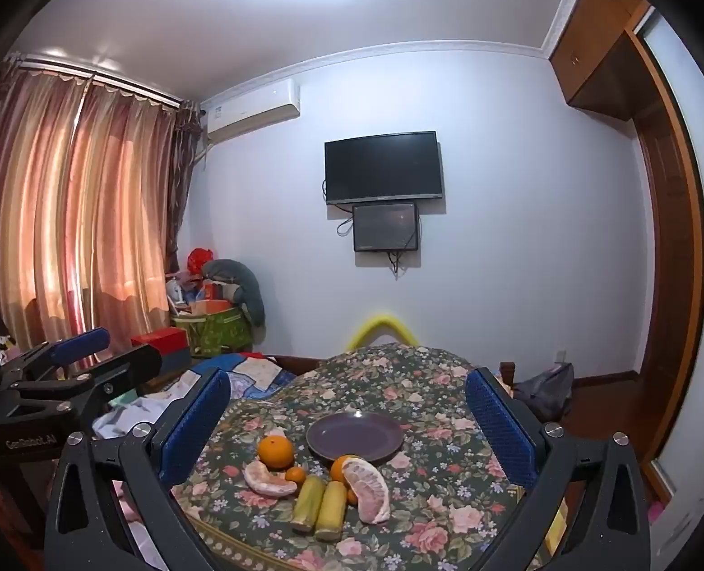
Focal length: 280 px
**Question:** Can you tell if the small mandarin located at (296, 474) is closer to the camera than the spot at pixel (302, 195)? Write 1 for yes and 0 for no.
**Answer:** 1

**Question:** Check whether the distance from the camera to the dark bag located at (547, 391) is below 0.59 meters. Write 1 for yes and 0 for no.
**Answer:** 0

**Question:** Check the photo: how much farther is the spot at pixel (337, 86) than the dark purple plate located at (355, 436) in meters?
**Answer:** 1.15 meters

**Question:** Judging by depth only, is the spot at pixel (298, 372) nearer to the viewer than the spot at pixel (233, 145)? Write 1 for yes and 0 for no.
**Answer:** 1

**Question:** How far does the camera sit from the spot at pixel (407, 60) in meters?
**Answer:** 1.51 meters

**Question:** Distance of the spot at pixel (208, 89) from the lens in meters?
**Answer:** 1.76 meters

